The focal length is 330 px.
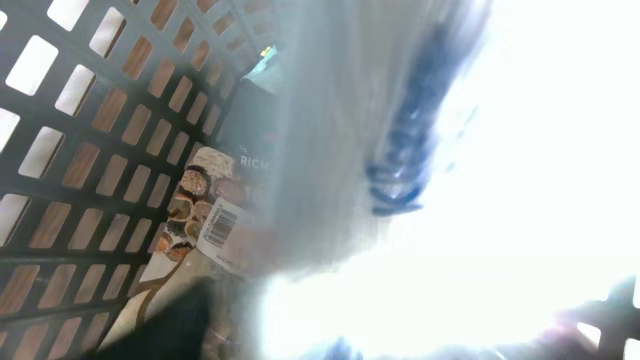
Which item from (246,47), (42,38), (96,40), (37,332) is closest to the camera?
(42,38)

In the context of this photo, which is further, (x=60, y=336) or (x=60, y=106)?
(x=60, y=336)

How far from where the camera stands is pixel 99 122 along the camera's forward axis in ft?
0.607

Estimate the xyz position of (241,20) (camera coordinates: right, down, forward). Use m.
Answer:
(-0.067, -0.131, 0.265)

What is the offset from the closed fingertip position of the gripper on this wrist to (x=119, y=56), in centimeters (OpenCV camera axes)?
(-11.5, -10.4, 8.8)

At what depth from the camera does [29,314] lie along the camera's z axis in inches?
7.19

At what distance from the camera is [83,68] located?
0.168 metres

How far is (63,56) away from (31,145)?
46mm

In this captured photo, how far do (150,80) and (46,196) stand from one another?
0.089 metres

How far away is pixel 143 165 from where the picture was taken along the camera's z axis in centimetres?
22.4

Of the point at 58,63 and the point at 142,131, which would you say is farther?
the point at 142,131

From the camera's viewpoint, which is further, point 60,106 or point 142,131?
point 142,131

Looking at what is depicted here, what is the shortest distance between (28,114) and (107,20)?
0.205ft

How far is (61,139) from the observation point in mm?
169

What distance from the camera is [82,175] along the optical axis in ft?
0.609

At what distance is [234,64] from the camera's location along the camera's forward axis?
27.7cm

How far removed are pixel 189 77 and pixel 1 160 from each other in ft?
0.400

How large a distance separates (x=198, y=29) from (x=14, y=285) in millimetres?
190

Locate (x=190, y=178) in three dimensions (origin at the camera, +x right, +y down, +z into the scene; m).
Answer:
(-0.107, -0.002, 0.262)

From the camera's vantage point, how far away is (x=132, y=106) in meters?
0.201

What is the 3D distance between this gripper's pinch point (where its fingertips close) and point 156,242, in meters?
0.209

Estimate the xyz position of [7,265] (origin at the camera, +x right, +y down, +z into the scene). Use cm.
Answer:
(-16.1, 4.3, 16.5)

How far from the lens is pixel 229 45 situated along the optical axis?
26.6 centimetres

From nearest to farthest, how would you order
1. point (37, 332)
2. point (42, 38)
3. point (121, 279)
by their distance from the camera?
point (42, 38) < point (37, 332) < point (121, 279)

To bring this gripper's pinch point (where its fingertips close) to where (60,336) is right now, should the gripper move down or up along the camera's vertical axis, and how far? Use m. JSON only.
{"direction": "down", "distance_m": 0.066}
